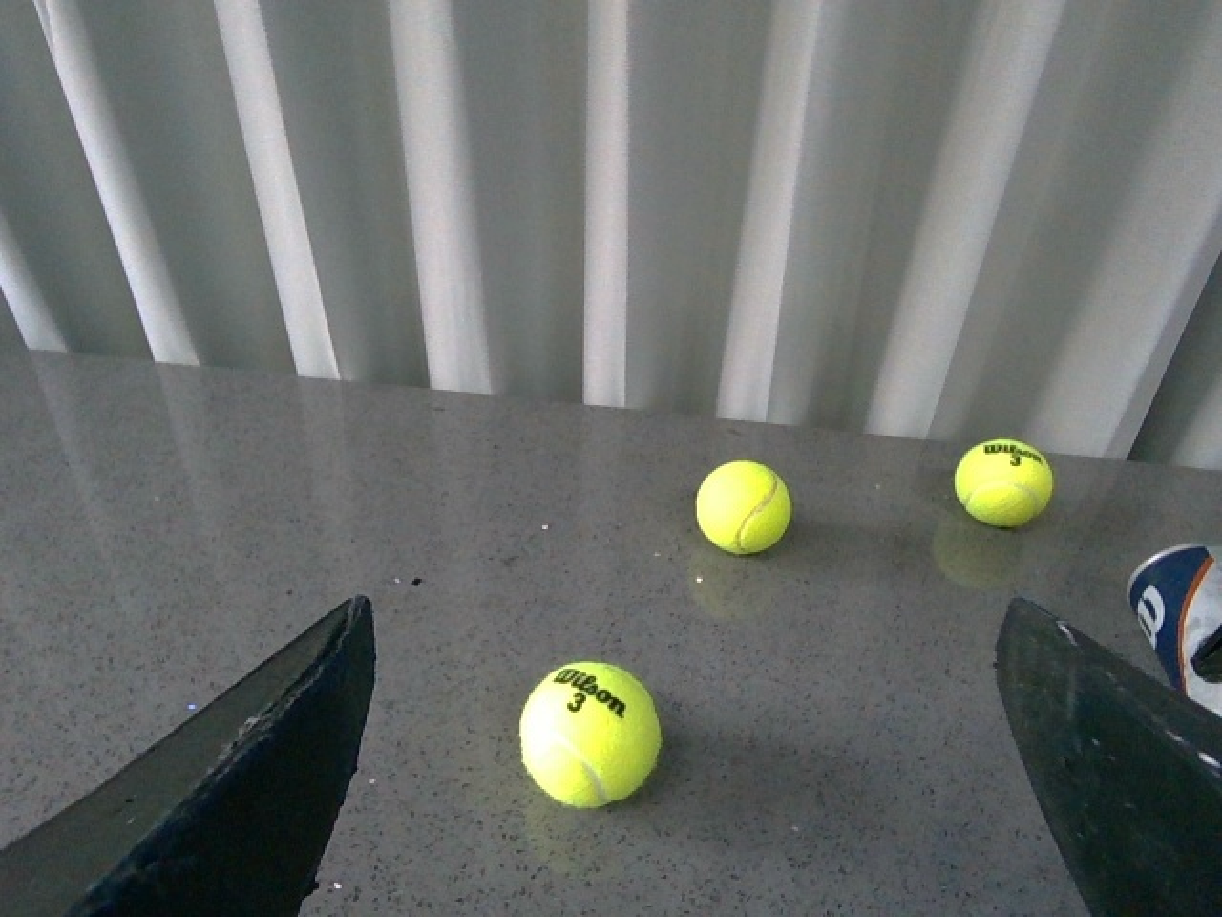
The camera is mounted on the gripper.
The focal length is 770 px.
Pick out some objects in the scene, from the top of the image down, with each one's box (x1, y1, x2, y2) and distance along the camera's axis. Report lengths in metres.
- yellow tennis ball: [955, 439, 1054, 527], 0.578 m
- yellow tennis ball: [695, 460, 792, 554], 0.523 m
- blue and white can: [1128, 544, 1222, 713], 0.393 m
- yellow tennis ball: [519, 661, 663, 808], 0.342 m

